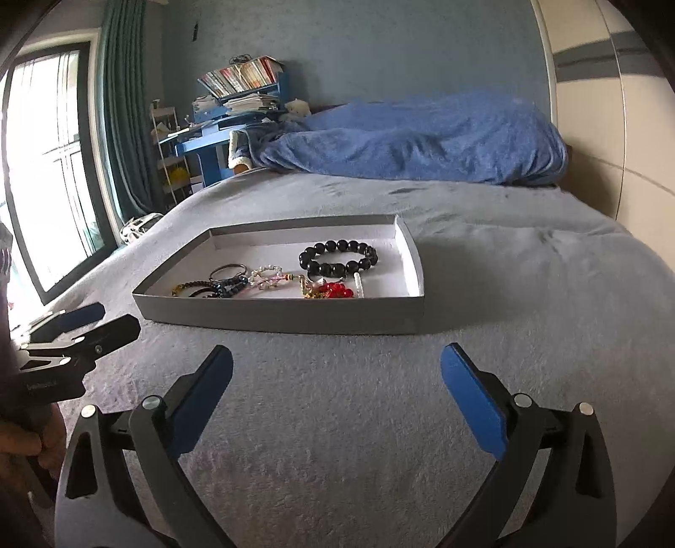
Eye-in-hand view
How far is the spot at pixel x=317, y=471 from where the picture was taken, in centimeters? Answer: 11
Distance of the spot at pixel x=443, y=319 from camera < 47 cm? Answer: yes
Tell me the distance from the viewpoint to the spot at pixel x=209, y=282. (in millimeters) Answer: 293
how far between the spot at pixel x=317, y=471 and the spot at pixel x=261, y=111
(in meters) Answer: 1.46
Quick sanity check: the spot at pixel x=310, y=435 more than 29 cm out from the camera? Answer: no
